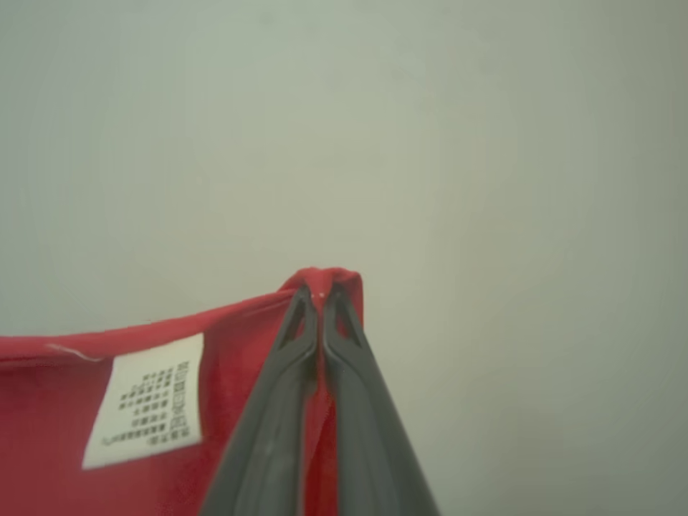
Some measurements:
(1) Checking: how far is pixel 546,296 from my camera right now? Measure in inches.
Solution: about 20.9 in
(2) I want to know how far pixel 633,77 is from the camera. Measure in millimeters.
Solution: about 485 mm
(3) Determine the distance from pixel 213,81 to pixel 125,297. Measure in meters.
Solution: about 0.356 m
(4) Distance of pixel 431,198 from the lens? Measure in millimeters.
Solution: about 529 mm
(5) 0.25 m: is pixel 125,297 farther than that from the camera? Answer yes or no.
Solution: yes
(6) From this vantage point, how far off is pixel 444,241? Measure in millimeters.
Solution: about 532 mm
